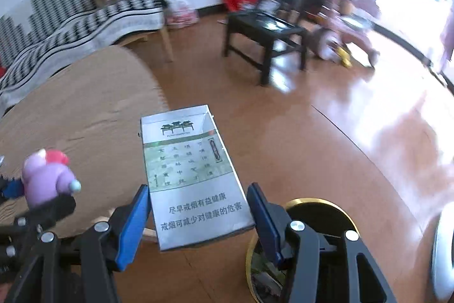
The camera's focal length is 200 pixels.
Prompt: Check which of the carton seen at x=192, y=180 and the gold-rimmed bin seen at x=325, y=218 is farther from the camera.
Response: the gold-rimmed bin

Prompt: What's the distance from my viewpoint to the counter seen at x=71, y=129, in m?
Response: approximately 0.283 metres

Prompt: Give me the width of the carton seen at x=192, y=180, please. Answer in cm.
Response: approximately 5.4 centimetres

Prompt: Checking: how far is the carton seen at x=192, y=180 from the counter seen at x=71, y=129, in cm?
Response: approximately 27.7 centimetres

